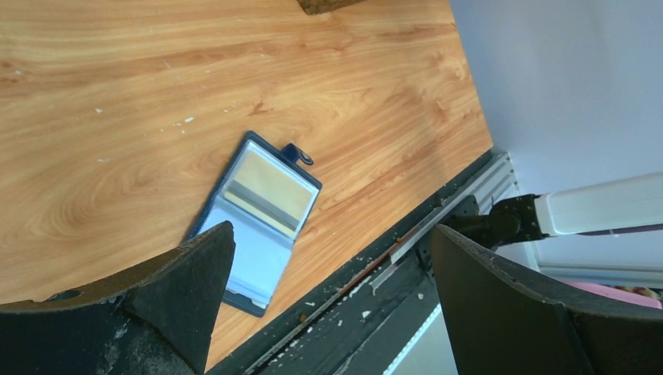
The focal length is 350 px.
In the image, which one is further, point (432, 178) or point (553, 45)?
point (553, 45)

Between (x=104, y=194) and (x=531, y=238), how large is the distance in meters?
0.485

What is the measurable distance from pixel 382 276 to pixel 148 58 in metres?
0.359

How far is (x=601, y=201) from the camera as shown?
0.405 meters

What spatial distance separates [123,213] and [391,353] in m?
0.356

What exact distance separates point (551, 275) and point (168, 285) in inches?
35.65

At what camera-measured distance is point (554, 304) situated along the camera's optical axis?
6.9cm

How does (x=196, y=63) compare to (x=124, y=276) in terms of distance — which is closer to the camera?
(x=124, y=276)

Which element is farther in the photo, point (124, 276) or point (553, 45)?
point (553, 45)

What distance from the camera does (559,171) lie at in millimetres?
704

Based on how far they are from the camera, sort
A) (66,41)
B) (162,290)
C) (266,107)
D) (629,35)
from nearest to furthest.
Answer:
1. (162,290)
2. (66,41)
3. (266,107)
4. (629,35)

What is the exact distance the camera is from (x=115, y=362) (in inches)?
2.69

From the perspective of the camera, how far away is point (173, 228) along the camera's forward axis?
0.297 meters

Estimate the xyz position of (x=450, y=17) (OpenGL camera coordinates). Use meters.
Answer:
(0.231, 0.329, -0.665)

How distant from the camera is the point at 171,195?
0.300 m

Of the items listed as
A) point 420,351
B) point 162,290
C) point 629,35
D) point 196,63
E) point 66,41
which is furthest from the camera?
point 629,35

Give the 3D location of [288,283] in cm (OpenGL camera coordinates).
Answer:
(-4.5, -10.1, -36.3)

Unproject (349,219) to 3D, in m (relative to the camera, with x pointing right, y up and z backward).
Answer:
(0.023, -0.039, -0.430)

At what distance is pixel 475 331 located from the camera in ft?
0.334

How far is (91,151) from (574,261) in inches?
35.22

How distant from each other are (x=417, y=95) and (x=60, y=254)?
1.639ft

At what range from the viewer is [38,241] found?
0.239m

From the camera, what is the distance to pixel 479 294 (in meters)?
0.099
